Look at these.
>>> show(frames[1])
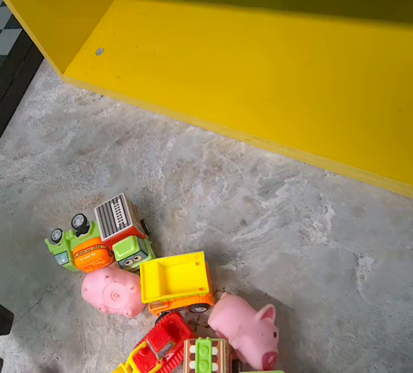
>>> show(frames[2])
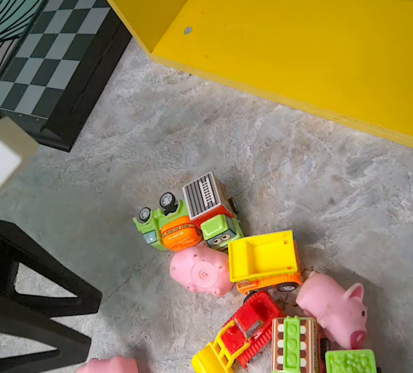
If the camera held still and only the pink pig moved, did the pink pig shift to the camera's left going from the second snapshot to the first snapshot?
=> yes
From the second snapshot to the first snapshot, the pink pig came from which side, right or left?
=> right
